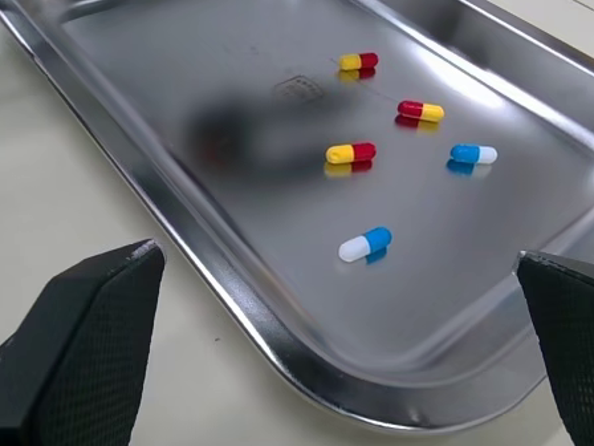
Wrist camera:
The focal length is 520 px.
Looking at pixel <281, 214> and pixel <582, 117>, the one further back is pixel <582, 117>.
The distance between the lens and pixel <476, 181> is eight inches.
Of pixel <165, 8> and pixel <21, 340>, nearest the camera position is pixel <21, 340>.
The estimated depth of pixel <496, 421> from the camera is six inches.
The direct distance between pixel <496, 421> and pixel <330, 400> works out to two inches.
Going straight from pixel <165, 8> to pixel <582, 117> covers nine inches.
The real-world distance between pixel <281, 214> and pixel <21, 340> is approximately five inches.
